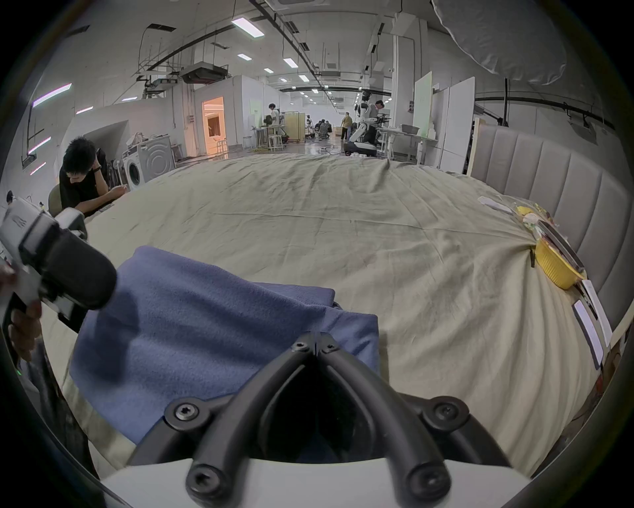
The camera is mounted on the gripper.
1. Can you tell how far the spot at pixel 367,100 is from the camera, in m? Tell me briefly.
Somewhere near 2.97 m.
2. Is the gap between the camera and the spot at pixel 364,193 smaller than 0.5 m?
yes
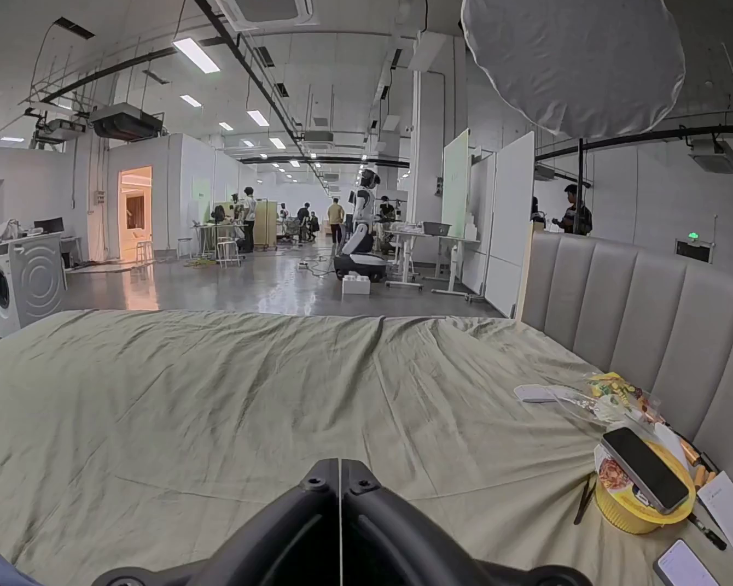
3. Can you tell how far the spot at pixel 271,343 is from the camera, in m? Tell me briefly.
Somewhere near 0.77 m.
4. Is the gap between the camera and the spot at pixel 100,292 smaller than 7.6 m?
yes
